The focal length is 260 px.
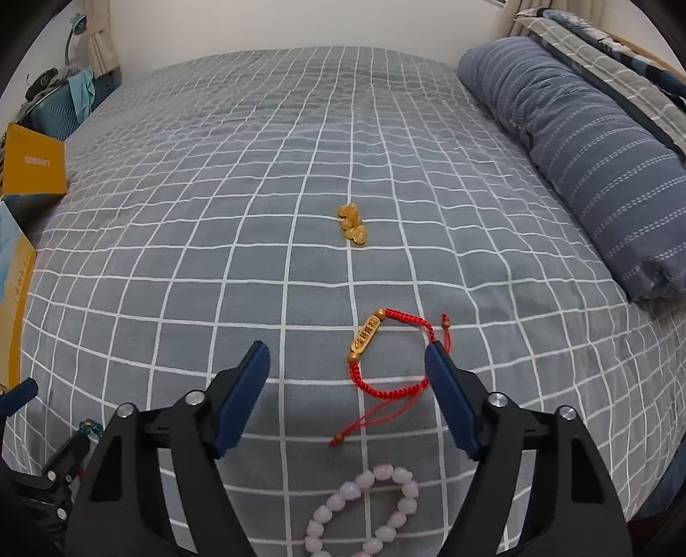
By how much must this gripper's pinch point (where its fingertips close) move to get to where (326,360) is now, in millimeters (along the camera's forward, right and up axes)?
(34, -16, -16)

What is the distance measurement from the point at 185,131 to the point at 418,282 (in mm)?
482

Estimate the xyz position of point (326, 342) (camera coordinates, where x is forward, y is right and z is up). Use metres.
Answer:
(0.170, -0.016, -0.042)

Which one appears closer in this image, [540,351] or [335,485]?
[335,485]

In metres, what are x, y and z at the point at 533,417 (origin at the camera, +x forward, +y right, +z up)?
(0.060, 0.058, -0.044)

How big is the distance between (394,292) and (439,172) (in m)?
0.211

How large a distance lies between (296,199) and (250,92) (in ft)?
1.565

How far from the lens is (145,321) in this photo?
15.8 cm

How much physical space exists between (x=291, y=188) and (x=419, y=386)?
0.224 m

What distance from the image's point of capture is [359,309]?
0.186 meters

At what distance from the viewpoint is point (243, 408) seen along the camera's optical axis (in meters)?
0.076

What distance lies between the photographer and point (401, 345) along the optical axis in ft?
0.570

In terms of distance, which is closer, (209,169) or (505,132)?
(209,169)

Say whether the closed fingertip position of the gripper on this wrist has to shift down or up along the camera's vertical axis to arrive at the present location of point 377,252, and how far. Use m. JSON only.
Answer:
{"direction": "up", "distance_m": 0.058}

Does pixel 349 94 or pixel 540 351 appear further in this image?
pixel 349 94

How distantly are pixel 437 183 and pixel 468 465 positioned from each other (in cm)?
29.6

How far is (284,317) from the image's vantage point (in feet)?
0.581

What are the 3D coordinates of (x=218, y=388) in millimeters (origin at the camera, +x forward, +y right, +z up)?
(72, -42, -35)

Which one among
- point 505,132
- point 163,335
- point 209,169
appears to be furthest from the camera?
point 505,132

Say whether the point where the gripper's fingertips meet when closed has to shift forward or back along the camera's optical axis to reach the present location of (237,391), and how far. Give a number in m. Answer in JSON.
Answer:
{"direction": "back", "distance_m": 0.055}

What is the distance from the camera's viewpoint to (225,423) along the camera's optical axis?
0.062 metres

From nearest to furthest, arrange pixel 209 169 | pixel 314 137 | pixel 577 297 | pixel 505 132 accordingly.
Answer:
pixel 577 297 → pixel 209 169 → pixel 314 137 → pixel 505 132

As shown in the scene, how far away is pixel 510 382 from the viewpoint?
16.1 centimetres

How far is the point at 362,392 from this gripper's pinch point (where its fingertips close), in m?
0.043

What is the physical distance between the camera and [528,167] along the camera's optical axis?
395mm

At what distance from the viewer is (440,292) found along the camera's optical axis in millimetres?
199

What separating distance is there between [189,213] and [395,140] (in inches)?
12.25
